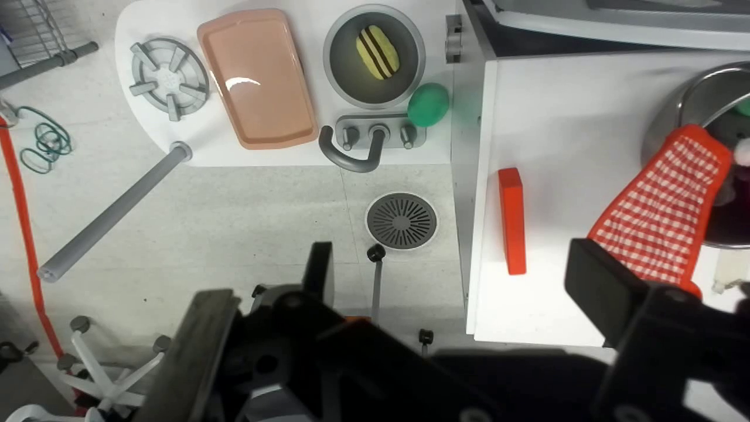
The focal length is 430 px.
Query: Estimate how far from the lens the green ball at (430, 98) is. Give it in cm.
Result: 66.3cm
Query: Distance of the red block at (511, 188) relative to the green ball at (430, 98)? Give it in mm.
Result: 367mm
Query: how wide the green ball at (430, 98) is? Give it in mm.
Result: 60mm
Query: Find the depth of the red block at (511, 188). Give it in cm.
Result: 33.1cm
